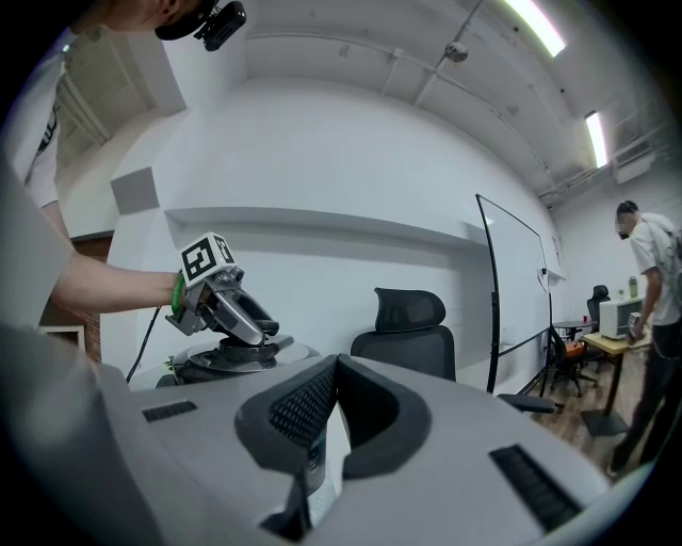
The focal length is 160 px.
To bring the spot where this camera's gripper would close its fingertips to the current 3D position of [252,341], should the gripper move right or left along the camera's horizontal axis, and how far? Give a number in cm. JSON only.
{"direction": "left", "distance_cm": 11.3}

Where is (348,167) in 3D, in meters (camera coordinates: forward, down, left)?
(0.714, -0.541, -0.043)

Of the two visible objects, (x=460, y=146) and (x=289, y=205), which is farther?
(x=460, y=146)

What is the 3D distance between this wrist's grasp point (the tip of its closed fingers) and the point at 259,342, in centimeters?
14.3

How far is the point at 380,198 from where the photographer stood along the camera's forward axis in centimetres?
71.6

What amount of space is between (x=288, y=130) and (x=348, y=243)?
738mm

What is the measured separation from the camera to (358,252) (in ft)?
2.666

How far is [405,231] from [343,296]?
18.40 inches

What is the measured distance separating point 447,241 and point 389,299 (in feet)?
2.159

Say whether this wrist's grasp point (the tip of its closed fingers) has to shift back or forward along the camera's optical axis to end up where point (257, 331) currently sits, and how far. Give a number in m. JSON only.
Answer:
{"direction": "forward", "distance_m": 0.092}

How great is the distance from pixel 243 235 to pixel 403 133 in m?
1.242

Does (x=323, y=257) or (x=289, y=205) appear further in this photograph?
(x=323, y=257)

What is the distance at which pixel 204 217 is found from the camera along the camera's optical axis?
2.012 ft

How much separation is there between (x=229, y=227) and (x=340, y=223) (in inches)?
22.08

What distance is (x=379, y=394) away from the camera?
0.220 feet

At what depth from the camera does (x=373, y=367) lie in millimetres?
89

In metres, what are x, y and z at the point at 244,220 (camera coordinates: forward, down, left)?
(0.685, -0.270, 0.461)

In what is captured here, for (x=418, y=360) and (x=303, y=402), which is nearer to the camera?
(x=303, y=402)

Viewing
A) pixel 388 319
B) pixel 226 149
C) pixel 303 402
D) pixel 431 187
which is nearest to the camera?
pixel 303 402

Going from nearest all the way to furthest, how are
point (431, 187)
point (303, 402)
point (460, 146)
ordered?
point (303, 402), point (431, 187), point (460, 146)

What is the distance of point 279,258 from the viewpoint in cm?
73.0

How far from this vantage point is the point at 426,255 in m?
0.896

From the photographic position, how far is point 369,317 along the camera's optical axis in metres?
0.768

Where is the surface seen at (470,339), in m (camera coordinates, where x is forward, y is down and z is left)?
(0.874, 0.431, -0.883)

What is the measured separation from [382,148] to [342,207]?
21.01 inches

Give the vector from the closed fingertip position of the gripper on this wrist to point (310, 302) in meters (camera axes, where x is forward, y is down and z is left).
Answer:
(0.620, 0.068, 0.129)

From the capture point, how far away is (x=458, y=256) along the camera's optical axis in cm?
95.4
